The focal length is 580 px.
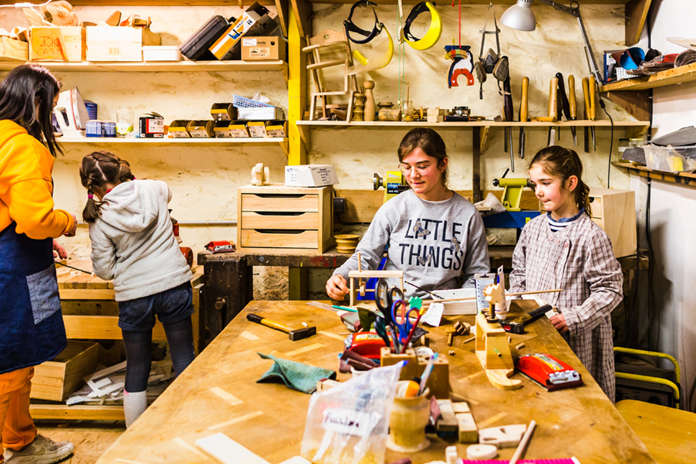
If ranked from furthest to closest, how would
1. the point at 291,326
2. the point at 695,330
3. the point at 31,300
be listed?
the point at 695,330 → the point at 31,300 → the point at 291,326

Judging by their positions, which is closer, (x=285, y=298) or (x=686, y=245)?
(x=686, y=245)

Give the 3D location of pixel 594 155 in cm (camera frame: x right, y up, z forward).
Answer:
(150, 47, 356)

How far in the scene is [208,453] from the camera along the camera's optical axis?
41.6 inches

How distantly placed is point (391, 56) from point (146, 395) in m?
2.33

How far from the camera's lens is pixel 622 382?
8.61ft

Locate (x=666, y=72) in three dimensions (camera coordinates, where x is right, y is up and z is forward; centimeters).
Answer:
(143, 71, 262)

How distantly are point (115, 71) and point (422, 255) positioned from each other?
2.42m

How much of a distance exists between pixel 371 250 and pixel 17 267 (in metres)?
1.45

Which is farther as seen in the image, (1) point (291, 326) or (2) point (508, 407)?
(1) point (291, 326)

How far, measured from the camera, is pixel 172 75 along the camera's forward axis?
145 inches

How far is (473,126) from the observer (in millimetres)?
3532

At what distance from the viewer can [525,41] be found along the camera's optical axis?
3.54m

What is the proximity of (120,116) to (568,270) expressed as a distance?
281cm

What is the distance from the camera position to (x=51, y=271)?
8.16 ft

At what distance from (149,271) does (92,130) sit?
125 centimetres

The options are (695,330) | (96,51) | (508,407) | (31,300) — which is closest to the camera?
(508,407)

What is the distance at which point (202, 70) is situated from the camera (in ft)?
12.0

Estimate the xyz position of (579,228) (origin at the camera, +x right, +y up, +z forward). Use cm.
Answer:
(88, 1, 222)

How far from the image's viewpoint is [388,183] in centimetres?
321

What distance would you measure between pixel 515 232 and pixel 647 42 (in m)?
1.35

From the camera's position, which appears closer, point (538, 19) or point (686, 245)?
point (686, 245)

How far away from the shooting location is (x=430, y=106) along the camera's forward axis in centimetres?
360
